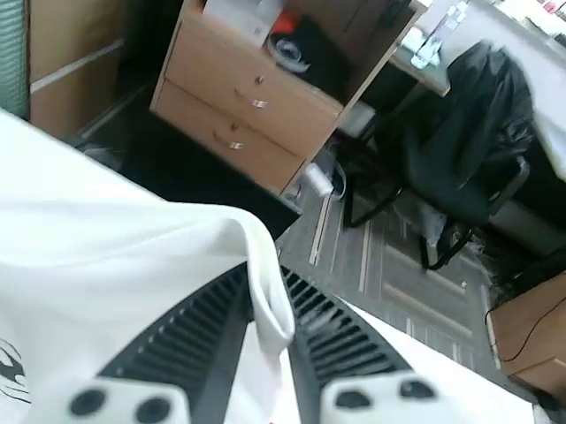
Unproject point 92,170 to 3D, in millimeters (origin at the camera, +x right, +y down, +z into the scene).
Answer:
(-239, -51, 482)

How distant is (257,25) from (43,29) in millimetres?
613

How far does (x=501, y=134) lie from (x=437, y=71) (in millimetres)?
518

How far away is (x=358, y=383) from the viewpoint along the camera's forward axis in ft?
0.256

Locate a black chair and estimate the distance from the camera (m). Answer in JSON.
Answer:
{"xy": [469, 150], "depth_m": 1.768}

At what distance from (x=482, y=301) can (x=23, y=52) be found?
209.2 centimetres

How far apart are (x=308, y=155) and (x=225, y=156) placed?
313mm

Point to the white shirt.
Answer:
[133, 266]

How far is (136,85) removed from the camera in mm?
1837

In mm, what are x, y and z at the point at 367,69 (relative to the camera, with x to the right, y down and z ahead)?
(228, -429, 1196)

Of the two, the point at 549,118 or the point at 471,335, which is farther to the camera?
the point at 549,118

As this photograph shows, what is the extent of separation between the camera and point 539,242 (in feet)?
7.357

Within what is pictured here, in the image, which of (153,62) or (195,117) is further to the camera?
(153,62)

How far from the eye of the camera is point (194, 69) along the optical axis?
49.77 inches

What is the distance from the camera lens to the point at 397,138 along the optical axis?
1923mm

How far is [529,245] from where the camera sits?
2.275 metres

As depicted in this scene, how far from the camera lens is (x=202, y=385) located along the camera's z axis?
0.273 ft

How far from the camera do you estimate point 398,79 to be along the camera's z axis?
1.919 meters

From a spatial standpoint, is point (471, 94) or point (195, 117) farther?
point (471, 94)
